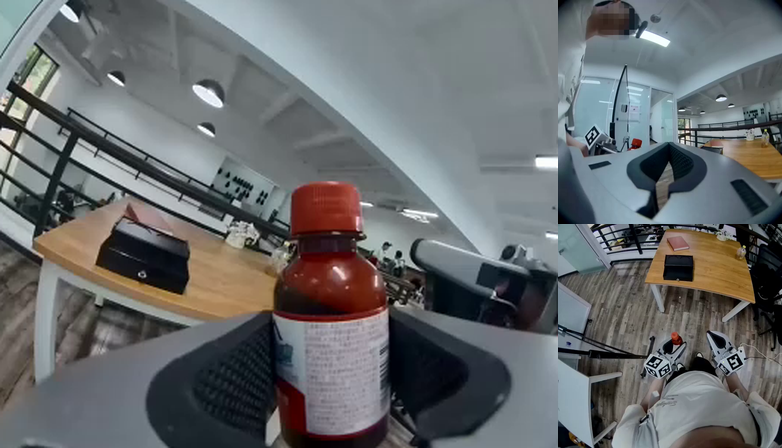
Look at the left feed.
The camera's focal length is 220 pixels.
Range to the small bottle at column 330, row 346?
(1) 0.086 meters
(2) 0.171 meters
(1) 0.086 meters
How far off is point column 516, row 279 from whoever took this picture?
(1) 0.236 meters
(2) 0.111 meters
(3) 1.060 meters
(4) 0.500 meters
(2) 0.111 meters
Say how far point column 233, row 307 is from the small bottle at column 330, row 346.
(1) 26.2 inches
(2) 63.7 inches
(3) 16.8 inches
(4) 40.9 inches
(1) 26.2 inches
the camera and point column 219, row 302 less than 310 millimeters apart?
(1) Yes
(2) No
(2) No
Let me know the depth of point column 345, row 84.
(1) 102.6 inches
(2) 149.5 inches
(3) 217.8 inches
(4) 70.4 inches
(4) 70.4 inches
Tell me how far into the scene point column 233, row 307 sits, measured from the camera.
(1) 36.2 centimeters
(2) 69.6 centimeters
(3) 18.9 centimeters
(2) 69.6 centimeters
